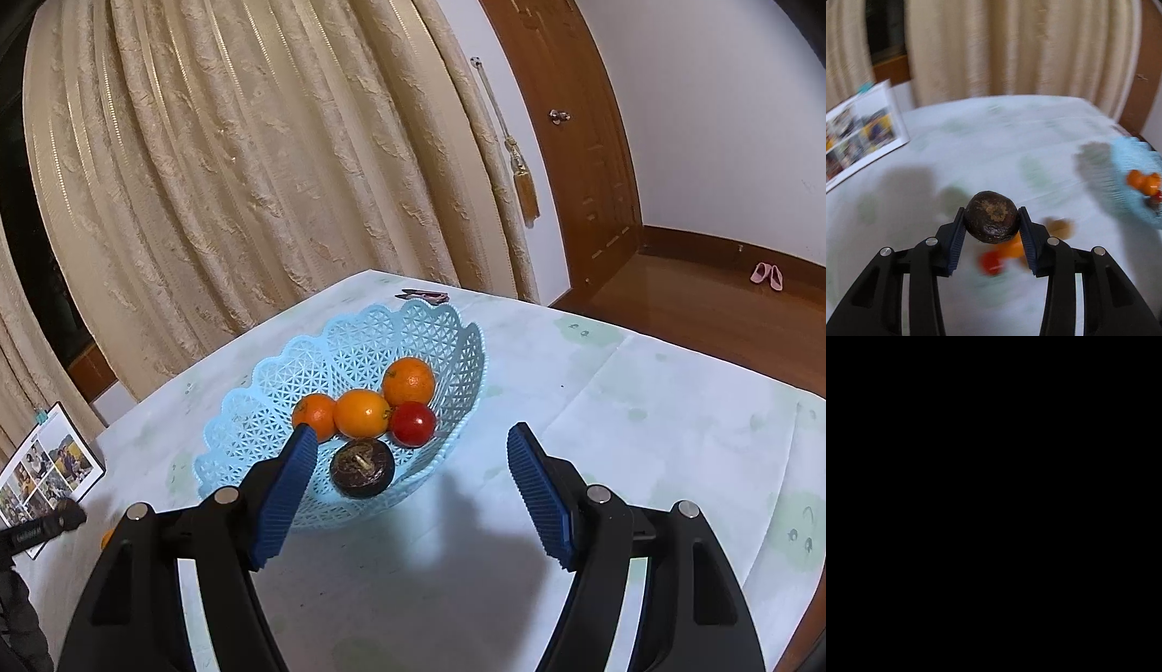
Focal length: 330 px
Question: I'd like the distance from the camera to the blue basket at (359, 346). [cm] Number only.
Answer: 30

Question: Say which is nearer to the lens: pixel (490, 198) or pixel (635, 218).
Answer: pixel (490, 198)

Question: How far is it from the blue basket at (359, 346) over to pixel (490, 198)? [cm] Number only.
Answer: 76

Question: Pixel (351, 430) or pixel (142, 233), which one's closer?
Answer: pixel (351, 430)

